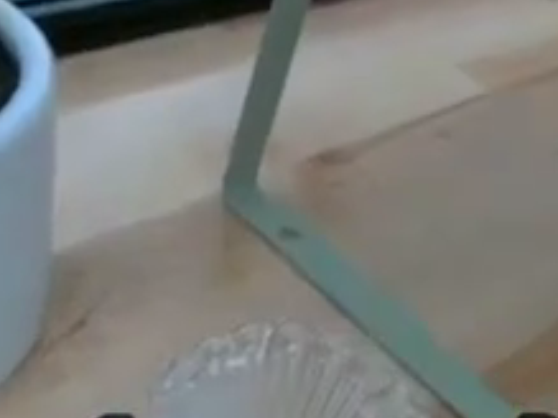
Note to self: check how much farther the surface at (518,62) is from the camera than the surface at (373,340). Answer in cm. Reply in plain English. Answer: Roughly 16.4cm.
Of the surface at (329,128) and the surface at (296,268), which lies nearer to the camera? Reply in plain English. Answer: That's the surface at (296,268).
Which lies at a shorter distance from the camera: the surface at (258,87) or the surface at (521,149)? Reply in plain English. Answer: That's the surface at (258,87).
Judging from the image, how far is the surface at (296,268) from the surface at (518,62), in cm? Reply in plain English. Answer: They're about 20.4cm apart.
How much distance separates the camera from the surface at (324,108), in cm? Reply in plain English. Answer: It's 34.6cm away.
